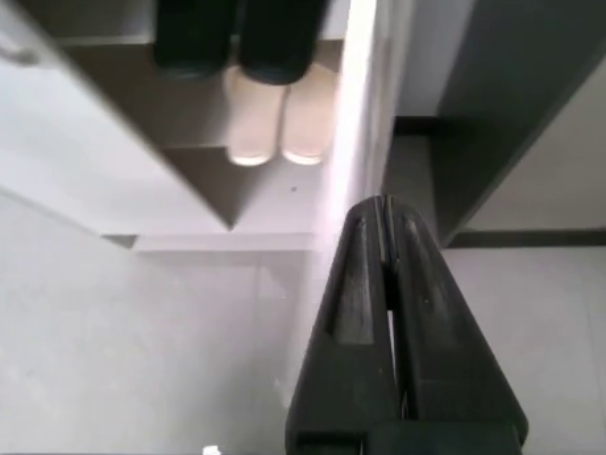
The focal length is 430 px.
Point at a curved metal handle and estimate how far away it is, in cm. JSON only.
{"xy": [21, 57], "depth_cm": 37.4}
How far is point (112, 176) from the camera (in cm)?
63.8
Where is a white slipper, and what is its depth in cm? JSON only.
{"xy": [253, 152], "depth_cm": 67.2}
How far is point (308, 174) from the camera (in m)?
0.936
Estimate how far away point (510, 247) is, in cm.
105.3
